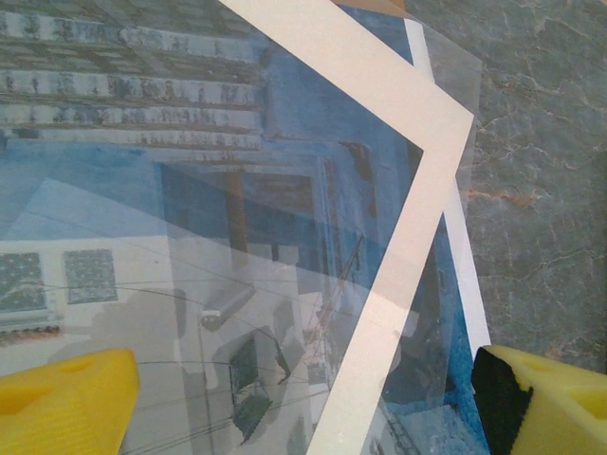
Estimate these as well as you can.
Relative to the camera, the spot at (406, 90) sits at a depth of 23 cm.
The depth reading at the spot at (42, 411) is 6 cm.
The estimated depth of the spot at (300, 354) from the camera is 17 cm.
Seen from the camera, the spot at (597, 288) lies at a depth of 26 cm.
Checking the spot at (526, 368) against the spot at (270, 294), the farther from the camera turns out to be the spot at (270, 294).
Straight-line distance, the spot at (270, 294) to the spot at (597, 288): 24 cm.
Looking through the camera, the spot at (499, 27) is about 28 cm away.
